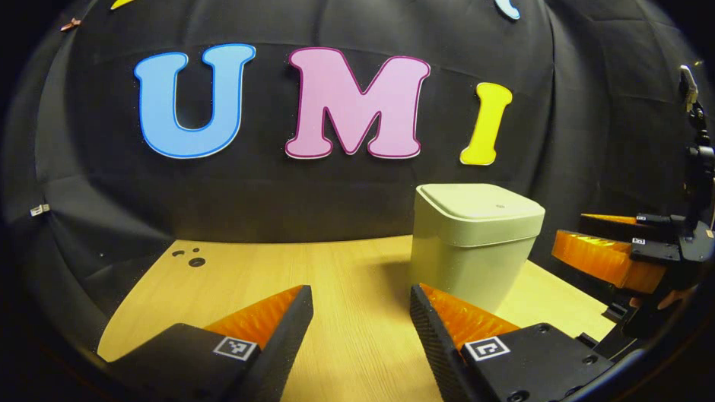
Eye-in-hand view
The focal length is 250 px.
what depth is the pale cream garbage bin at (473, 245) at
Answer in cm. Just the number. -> 30.7
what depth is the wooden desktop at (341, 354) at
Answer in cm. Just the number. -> 35.2
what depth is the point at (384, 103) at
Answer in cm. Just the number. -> 54.8
